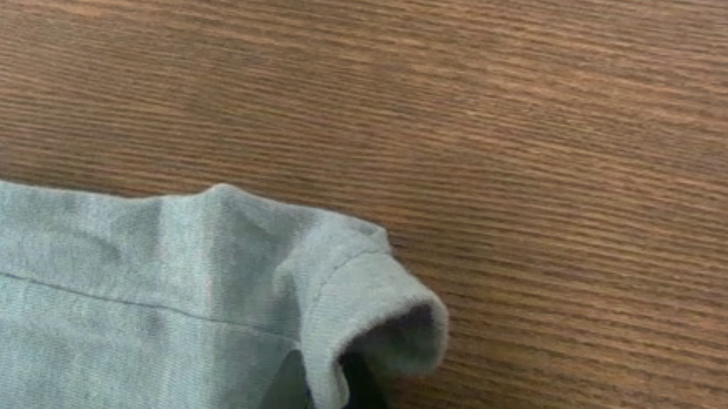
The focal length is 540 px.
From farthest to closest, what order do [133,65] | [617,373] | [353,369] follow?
[133,65], [617,373], [353,369]

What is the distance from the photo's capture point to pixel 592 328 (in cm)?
10.7

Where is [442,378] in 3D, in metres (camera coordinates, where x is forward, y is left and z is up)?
(0.106, -0.015, -0.033)

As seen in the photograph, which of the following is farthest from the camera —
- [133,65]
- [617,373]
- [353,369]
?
[133,65]

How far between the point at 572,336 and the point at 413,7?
0.086 m

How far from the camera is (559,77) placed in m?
0.128

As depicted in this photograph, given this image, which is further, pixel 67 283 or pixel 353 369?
pixel 67 283

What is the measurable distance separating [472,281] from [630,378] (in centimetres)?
3.3

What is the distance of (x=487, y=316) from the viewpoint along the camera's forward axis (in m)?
0.109

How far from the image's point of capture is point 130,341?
106 mm

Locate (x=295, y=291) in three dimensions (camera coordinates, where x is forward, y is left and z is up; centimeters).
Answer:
(10.9, 1.4, -1.7)

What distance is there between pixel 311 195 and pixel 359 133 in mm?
18

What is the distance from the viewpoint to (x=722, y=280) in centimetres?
11.1

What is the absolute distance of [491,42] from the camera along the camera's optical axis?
0.434 ft

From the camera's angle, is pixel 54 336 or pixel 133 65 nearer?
pixel 54 336

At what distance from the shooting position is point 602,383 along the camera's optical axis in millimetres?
104

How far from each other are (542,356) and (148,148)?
0.097 meters

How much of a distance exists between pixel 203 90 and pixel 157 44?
2.1cm

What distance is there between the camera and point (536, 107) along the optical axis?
0.125 meters

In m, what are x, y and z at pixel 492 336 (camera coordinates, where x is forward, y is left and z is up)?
(0.108, -0.025, -0.026)

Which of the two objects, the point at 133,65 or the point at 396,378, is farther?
the point at 133,65

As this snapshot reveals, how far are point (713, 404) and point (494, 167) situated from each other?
59 mm

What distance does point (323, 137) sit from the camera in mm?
124
